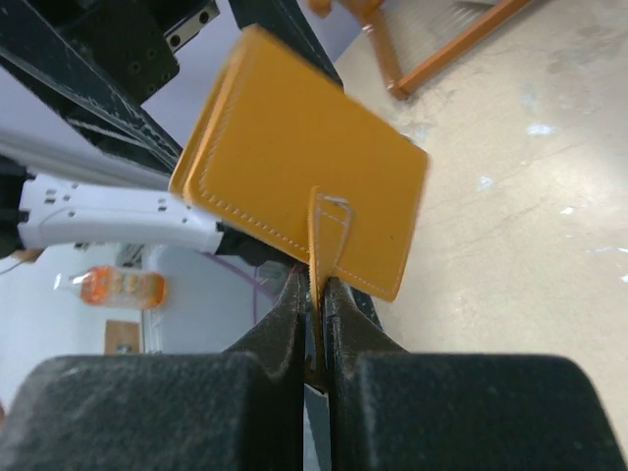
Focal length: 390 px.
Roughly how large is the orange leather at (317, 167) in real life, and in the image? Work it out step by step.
True size ≈ 9.3 cm
Opposite edges: (206, 105), (414, 221)
Size in pixels = √((414 − 206)² + (221 − 105)²) = 238 px
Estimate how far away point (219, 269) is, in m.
0.73
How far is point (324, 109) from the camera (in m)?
0.15
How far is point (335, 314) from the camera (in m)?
0.10
